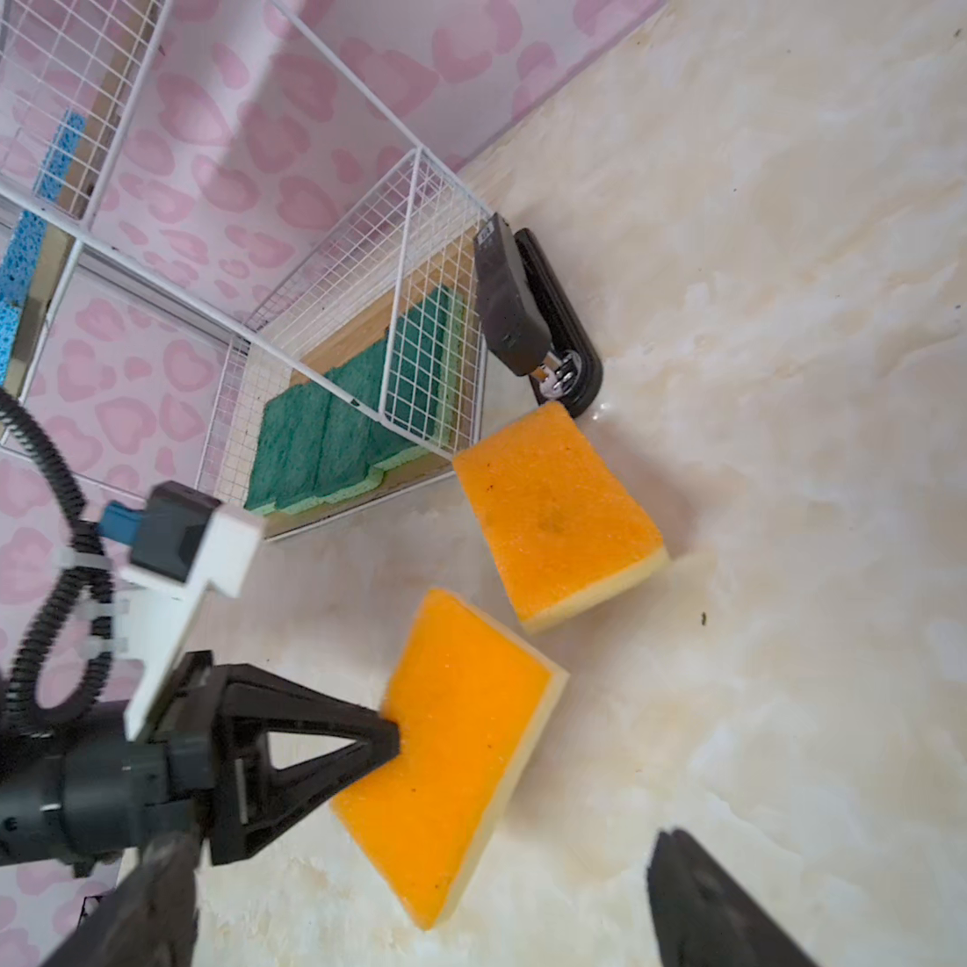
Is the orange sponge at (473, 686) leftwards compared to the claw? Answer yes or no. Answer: no
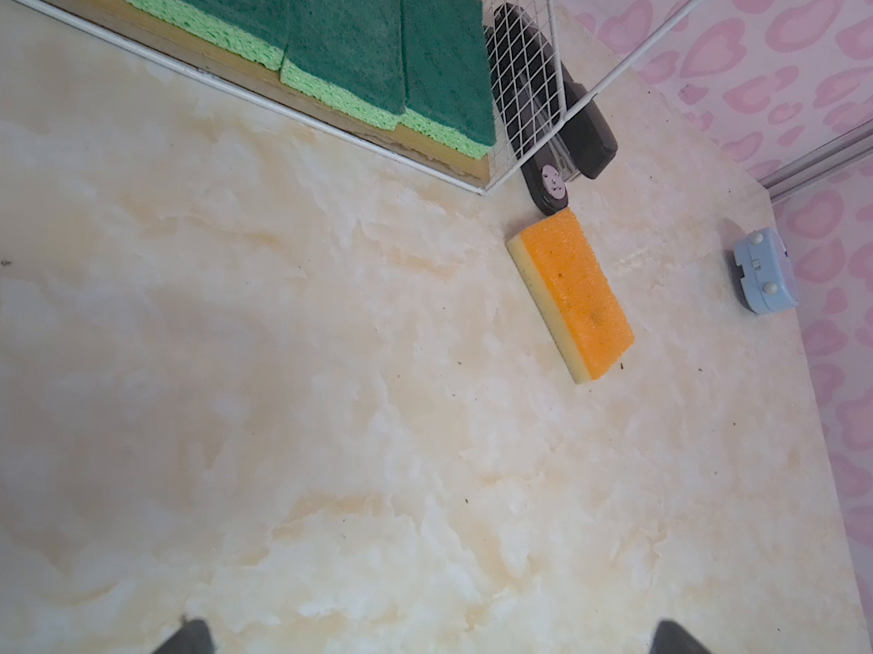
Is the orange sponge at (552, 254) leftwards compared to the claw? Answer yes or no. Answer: no
